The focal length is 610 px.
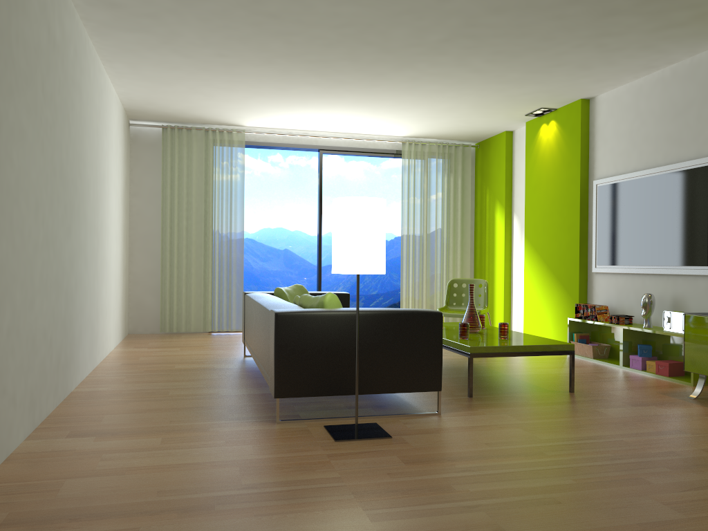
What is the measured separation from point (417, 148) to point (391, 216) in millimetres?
6069

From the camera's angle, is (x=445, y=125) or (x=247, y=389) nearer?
(x=247, y=389)

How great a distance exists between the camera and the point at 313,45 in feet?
16.0

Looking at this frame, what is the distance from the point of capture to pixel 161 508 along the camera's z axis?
7.33ft

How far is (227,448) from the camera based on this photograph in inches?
117

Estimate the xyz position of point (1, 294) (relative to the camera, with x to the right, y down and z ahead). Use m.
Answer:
(-1.55, 0.13, 2.68)

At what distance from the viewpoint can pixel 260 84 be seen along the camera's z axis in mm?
5965

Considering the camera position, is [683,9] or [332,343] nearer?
[332,343]

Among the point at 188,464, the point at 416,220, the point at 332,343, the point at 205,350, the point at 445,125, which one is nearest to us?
the point at 188,464

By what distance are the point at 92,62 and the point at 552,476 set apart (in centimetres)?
449

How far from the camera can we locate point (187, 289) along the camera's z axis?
25.2 ft

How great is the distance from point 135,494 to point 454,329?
338 cm

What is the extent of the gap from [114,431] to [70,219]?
1.60m

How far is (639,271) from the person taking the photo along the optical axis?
5.57 meters

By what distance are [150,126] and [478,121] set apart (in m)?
4.01

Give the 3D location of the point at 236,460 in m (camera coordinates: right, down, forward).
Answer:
(-0.53, 0.89, 2.79)

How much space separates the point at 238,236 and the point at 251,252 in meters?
6.34

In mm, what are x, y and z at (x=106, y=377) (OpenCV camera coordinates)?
(-1921, 868, 4766)

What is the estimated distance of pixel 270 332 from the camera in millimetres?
3612

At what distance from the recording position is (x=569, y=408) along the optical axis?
3.86 metres

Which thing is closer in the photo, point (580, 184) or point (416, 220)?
point (580, 184)

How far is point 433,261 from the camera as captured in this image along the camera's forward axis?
846 cm

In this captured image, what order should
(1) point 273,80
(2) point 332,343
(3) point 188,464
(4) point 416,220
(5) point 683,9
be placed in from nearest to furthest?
(3) point 188,464
(2) point 332,343
(5) point 683,9
(1) point 273,80
(4) point 416,220
